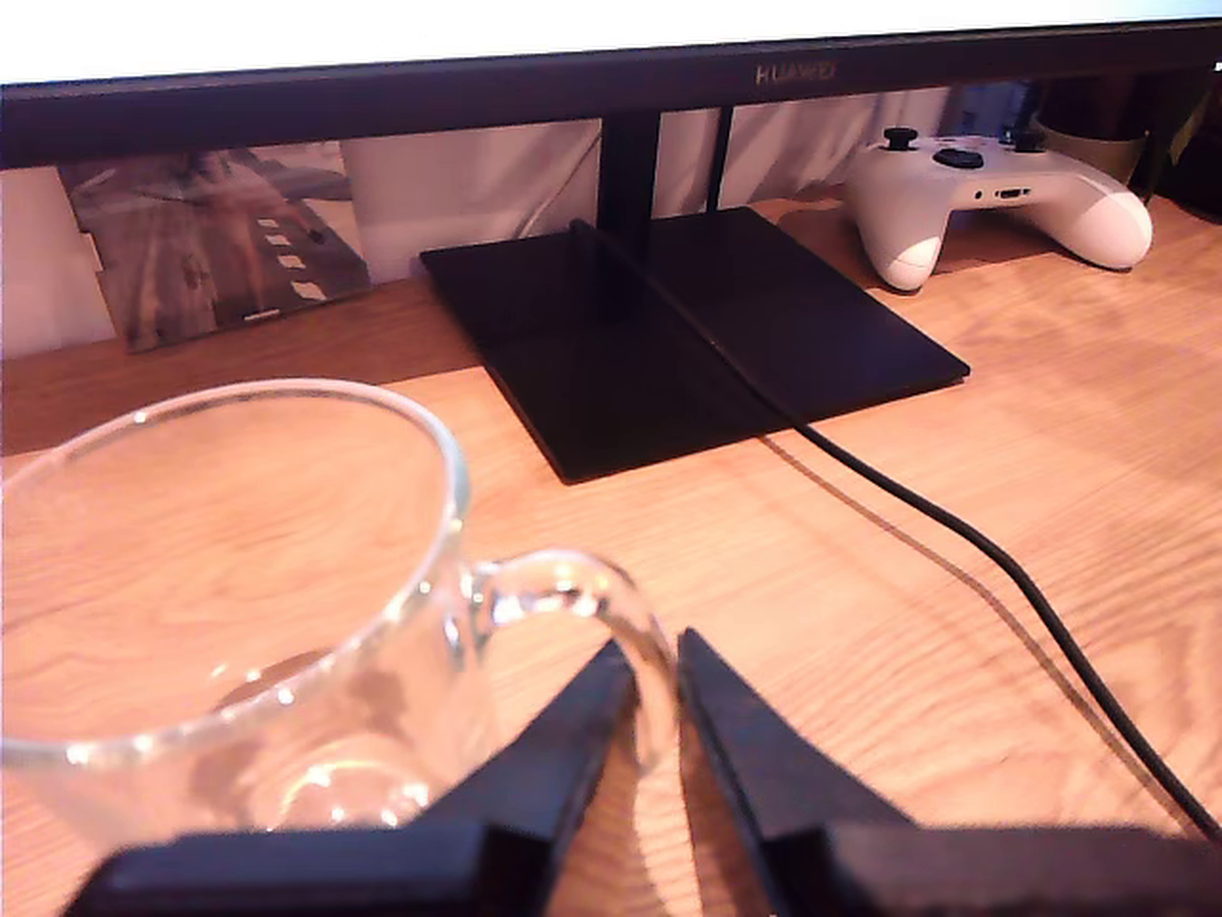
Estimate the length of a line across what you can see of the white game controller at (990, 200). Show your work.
Real span ≈ 13.8 cm
Edges: (853, 214), (1121, 187)
Span in pixels = √((1121 - 853)² + (214 - 187)²) = 269 px
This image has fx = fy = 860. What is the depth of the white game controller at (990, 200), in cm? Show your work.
Distance = focal length × real span / span in pixels = 860 × 13.8 / 269 = 44.1 cm
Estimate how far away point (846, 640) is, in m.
0.244
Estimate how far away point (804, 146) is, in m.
0.518
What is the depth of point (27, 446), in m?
0.291
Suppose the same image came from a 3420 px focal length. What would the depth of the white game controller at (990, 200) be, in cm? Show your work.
Distance = focal length × real span / span in pixels = 3420 × 13.8 / 269 = 175.4 cm
